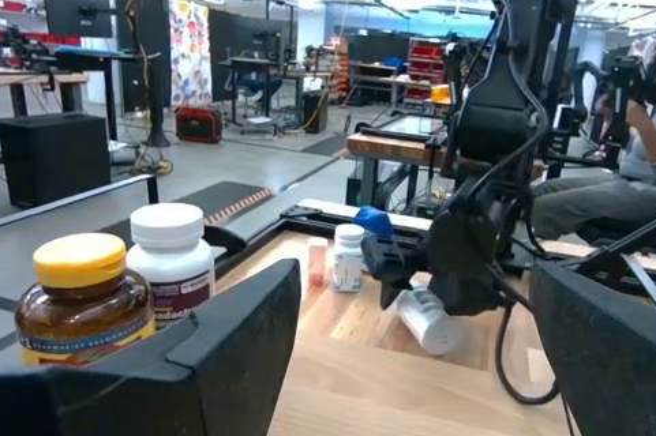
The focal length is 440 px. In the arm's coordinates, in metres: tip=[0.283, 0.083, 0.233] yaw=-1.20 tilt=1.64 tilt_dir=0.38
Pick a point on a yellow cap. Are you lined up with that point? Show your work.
Yellow cap: at (77, 260)
Where the gripper would land, going straight down: below the picture
Gap right in the picture ≈ -0.180 m
Gap up in the picture ≈ 0.129 m
Picture right, in the arm's axes = (cos(yaw), sin(yaw)) = (cos(-1.20), sin(-1.20)) = (0.362, -0.932)
Picture up, in the arm's axes = (-sin(yaw), cos(yaw)) = (0.932, 0.362)
Move = gap right × picture right + gap up × picture up = -0.180 × (0.362, -0.932) + 0.129 × (0.932, 0.362) = (0.055, 0.214) m
Target = tip + move = (0.283, 0.083) + (0.055, 0.214) = (0.338, 0.297) m
Distance to move = √(0.055² + 0.214²) = 0.221 m
Lined up (within 0.02 m)? 0.221 ≥ 0.02, so no
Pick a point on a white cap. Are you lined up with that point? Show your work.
White cap: at (165, 222)
Where the gripper would land, going straight down: below the picture
Gap right in the picture ≈ -0.167 m
Gap up in the picture ≈ 0.207 m
Picture right, in the arm's axes = (cos(yaw), sin(yaw)) = (cos(-1.20), sin(-1.20)) = (0.362, -0.932)
Picture up, in the arm's axes = (-sin(yaw), cos(yaw)) = (0.932, 0.362)
Move = gap right × picture right + gap up × picture up = -0.167 × (0.362, -0.932) + 0.207 × (0.932, 0.362) = (0.132, 0.231) m
Target = tip + move = (0.283, 0.083) + (0.132, 0.231) = (0.415, 0.314) m
Distance to move = √(0.132² + 0.231²) = 0.266 m
Lined up (within 0.02 m)? 0.266 ≥ 0.02, so no
